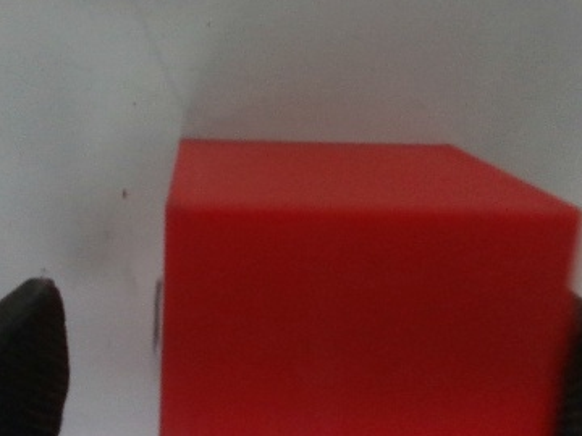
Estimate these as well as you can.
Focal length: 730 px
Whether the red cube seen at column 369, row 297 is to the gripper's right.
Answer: yes
